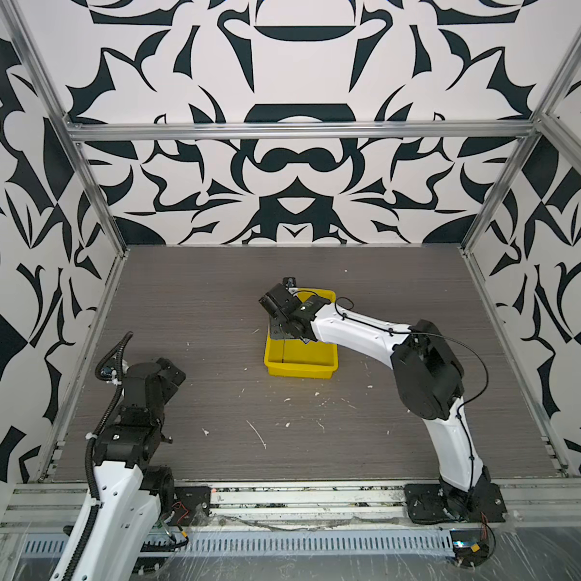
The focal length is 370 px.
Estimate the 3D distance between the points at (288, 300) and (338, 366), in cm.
23.9
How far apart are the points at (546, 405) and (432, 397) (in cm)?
62.1
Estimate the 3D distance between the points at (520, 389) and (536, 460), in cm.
17.8
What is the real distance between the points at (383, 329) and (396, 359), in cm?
6.8
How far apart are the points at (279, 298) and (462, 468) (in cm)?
43.9
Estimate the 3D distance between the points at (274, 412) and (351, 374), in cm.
22.0
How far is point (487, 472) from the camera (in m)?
0.661
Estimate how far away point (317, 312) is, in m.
0.686
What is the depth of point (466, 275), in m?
1.192
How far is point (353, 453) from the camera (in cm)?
82.1
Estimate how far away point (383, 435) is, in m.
0.850
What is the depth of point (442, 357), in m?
0.560
